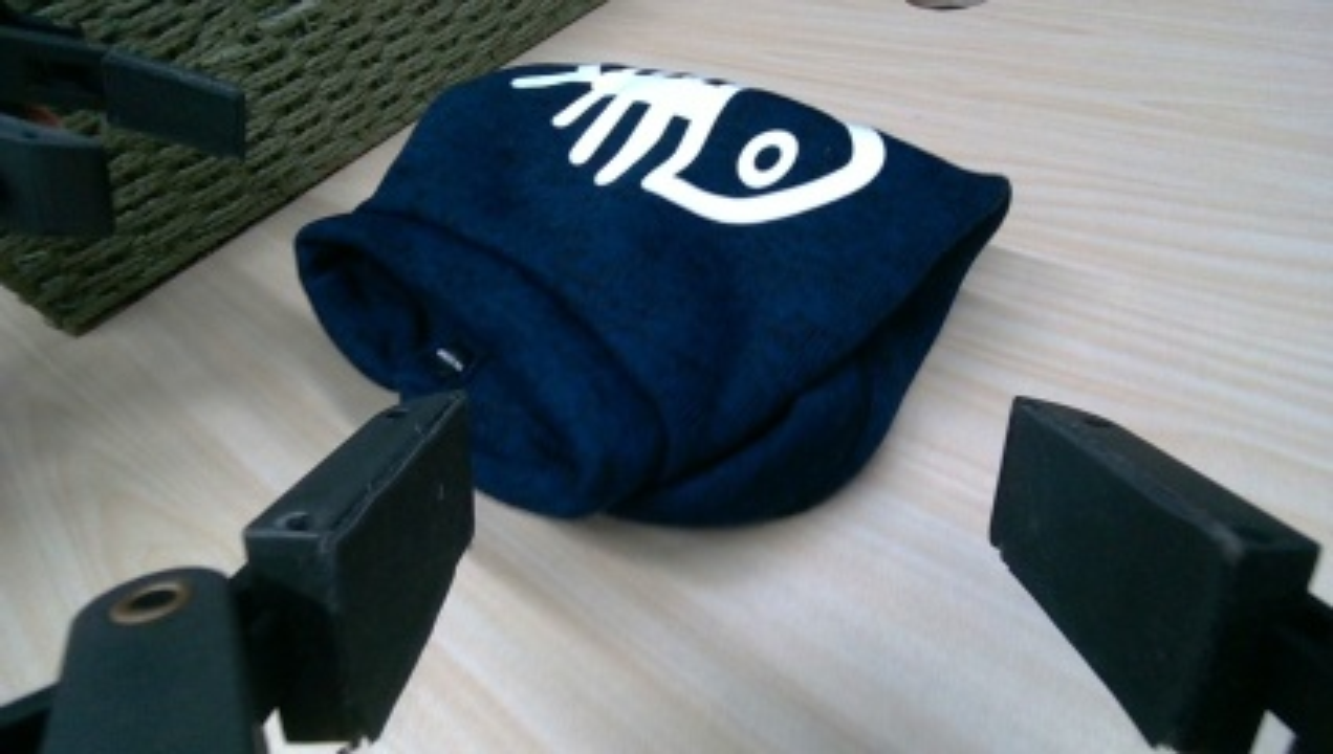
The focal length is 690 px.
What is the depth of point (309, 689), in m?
0.066
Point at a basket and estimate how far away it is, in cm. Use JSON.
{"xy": [319, 95], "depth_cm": 34.2}
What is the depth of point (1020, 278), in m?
0.229
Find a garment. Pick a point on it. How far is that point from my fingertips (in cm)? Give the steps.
Where the fingertips would meet: at (719, 416), depth ≈ 11.2 cm
Garment: at (677, 284), depth ≈ 19.4 cm
Forward = object depth − fingertip depth = 19.4 − 11.2 = 8.2 cm
Right of the fingertips ≈ -0.5 cm
Down from the fingertips ≈ -3.3 cm
Total distance = √(forward² + right² + down²) = √(8.2² + (-0.5)² + (-3.3)²) = 8.9 cm
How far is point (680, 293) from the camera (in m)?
0.191
